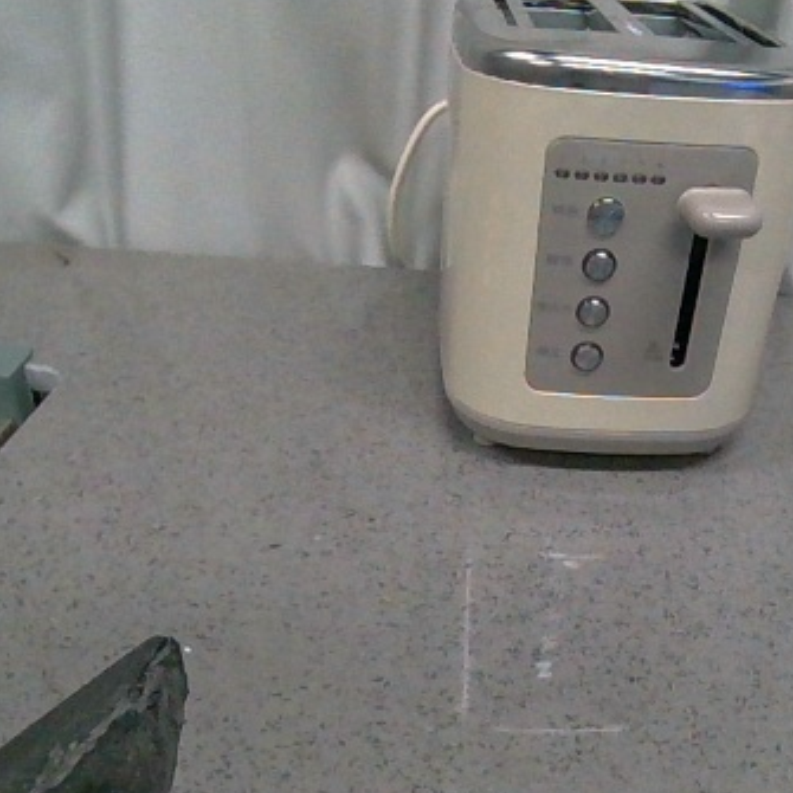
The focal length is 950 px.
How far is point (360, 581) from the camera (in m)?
0.382
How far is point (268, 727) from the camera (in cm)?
31.3
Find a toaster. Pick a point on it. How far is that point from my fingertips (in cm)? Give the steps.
Where the fingertips would meet: at (575, 670), depth ≈ 10.2 cm
Toaster: at (635, 129), depth ≈ 36.7 cm
Forward = object depth - fingertip depth = 36.7 - 10.2 = 26.5 cm
Right of the fingertips ≈ 5.0 cm
Down from the fingertips ≈ -16.3 cm
Total distance = sqrt(forward^2 + right^2 + down^2) = sqrt(26.5^2 + 5.0^2 + (-16.3)^2) = 31.5 cm
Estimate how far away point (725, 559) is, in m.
0.408
